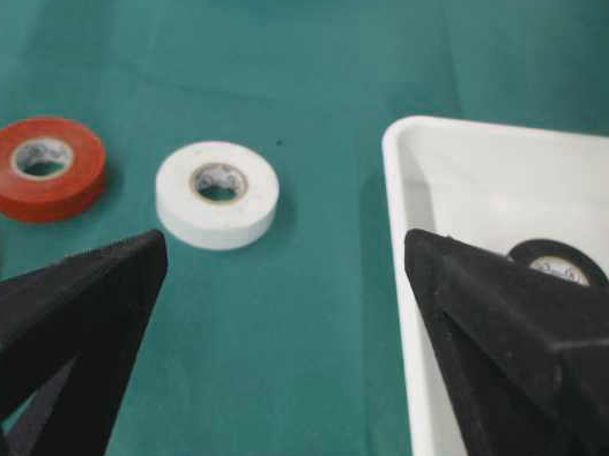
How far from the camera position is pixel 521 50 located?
0.614 m

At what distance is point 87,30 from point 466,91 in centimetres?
28.3

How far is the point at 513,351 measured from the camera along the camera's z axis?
3.89 inches

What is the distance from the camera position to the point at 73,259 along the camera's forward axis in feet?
0.420

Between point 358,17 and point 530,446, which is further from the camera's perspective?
point 358,17

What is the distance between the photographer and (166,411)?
0.359 metres

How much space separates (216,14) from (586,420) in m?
0.545

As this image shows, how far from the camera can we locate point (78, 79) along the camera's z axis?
1.667 feet

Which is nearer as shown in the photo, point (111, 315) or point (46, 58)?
point (111, 315)

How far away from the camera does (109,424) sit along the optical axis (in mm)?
127

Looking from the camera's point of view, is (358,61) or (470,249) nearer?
(470,249)

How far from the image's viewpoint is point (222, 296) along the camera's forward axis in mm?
408

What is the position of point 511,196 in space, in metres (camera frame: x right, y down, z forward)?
(0.137, -0.021, 0.499)

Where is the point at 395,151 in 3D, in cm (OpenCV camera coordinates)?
(5.6, -4.7, 46.1)

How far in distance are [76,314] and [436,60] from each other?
0.516 meters

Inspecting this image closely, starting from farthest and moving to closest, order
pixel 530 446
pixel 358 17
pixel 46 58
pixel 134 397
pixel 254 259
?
pixel 358 17, pixel 46 58, pixel 254 259, pixel 134 397, pixel 530 446

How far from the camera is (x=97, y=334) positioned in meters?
0.120

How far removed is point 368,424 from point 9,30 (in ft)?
1.229

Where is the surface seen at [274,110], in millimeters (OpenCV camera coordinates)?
(-21, -81, 516)

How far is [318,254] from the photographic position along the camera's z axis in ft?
1.433

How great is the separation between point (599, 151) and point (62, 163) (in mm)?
334

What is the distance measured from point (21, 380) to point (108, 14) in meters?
0.514

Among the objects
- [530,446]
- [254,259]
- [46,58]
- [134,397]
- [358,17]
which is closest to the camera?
[530,446]
